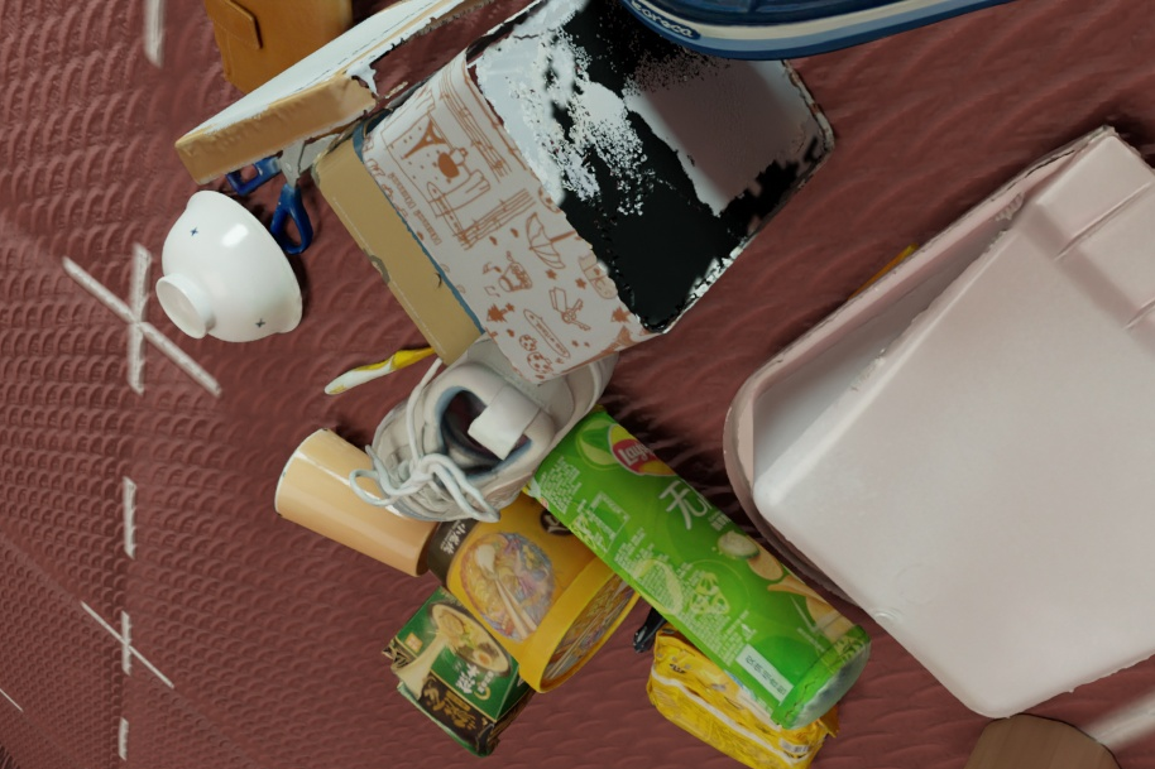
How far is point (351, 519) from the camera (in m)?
0.85
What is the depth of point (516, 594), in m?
0.71
